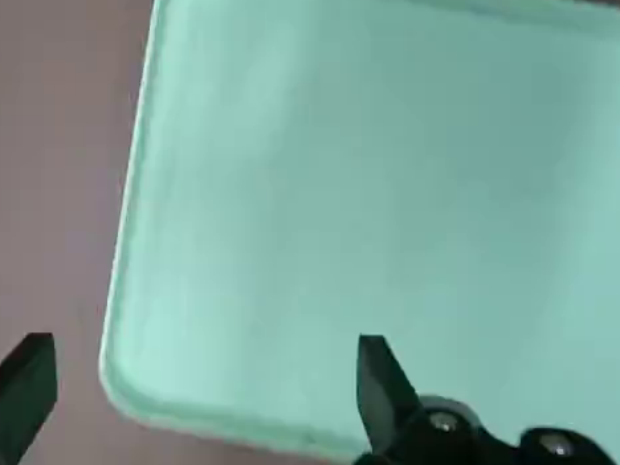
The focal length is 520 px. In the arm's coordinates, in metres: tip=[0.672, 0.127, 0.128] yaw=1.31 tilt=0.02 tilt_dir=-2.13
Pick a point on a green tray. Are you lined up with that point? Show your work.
Green tray: at (410, 155)
Where the gripper would land: (230, 238)
Gap right in the picture ~ 0.096 m
Gap up in the picture ~ 0.046 m
Picture right, in the arm's axes = (cos(yaw), sin(yaw)) = (cos(1.31), sin(1.31)) = (0.258, 0.966)
Picture up, in the arm's axes = (-sin(yaw), cos(yaw)) = (-0.966, 0.258)
Move = gap right * picture right + gap up * picture up = 0.096 * (0.258, 0.966) + 0.046 * (-0.966, 0.258) = (-0.020, 0.105) m
New position = tip + move = (0.672, 0.127) + (-0.020, 0.105) = (0.652, 0.232) m
Distance to move = sqrt((-0.020)**2 + 0.105**2) = 0.107 m
Lined up (within 0.02 m)? 0.107 >= 0.02, so no
